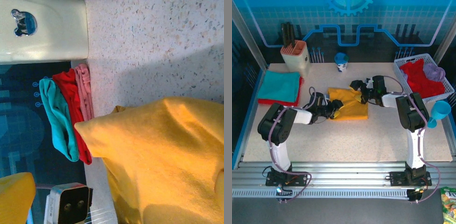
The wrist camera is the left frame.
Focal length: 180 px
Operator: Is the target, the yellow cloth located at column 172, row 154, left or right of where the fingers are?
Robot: It's right for the yellow cloth located at column 172, row 154.
